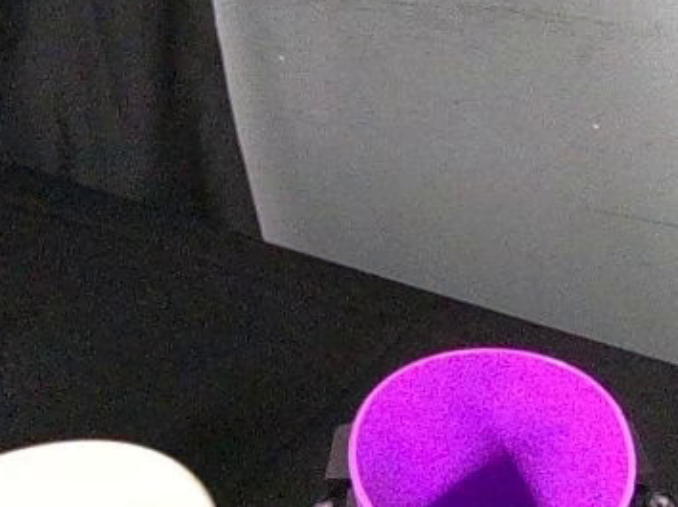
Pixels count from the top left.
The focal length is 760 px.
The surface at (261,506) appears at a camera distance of 39 cm.
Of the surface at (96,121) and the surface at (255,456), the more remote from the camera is the surface at (96,121).
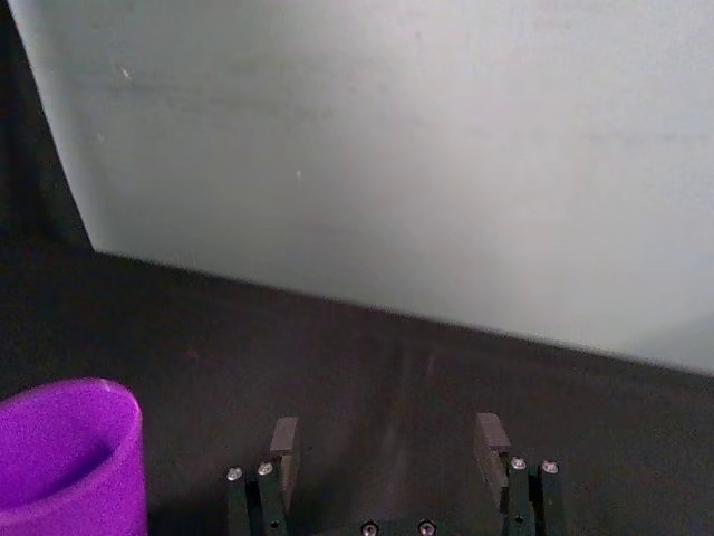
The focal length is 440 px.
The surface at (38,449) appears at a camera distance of 19 cm.
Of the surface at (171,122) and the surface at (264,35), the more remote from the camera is the surface at (171,122).
